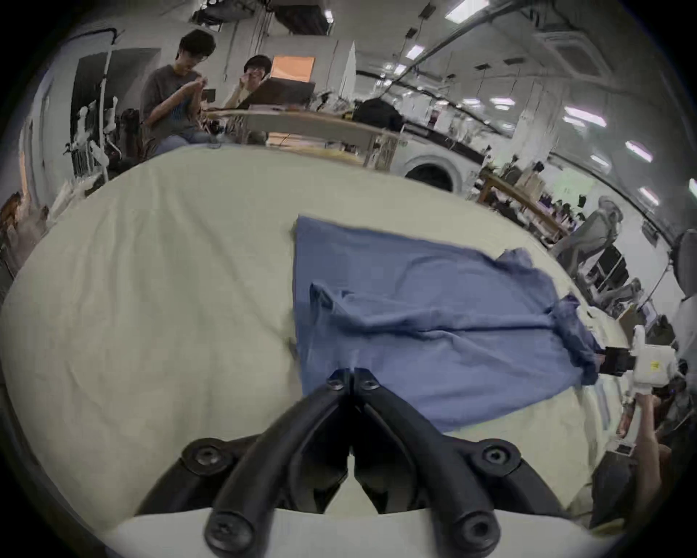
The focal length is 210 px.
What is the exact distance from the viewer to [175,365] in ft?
0.423

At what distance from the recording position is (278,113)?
70.9 centimetres

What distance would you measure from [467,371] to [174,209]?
501mm

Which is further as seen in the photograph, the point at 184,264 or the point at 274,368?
the point at 184,264

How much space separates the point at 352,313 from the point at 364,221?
23.9 cm

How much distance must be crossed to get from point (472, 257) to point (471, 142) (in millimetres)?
1240

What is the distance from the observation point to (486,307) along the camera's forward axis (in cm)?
26.3

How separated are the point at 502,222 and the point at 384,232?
88.2 centimetres

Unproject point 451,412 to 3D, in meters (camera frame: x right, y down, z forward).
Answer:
(0.090, 0.117, 0.143)

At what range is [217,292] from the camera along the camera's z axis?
0.633ft

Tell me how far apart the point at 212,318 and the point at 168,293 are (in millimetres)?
69

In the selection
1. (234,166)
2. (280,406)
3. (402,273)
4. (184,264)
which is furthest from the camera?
(234,166)

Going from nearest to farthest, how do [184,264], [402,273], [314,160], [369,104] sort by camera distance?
[184,264]
[402,273]
[314,160]
[369,104]

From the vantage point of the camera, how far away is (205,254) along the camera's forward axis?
0.224 m

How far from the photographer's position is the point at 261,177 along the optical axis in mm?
446

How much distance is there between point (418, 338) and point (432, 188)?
86.6cm

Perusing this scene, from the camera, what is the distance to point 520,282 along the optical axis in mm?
360

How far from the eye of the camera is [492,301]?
27.8 cm

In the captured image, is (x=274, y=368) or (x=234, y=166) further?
(x=234, y=166)

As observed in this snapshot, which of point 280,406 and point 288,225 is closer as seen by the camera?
point 280,406

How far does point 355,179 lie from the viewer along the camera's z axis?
60.5 cm

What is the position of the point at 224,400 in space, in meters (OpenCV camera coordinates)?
(-0.099, 0.096, 0.127)

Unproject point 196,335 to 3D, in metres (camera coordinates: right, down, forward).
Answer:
(-0.142, 0.052, 0.155)
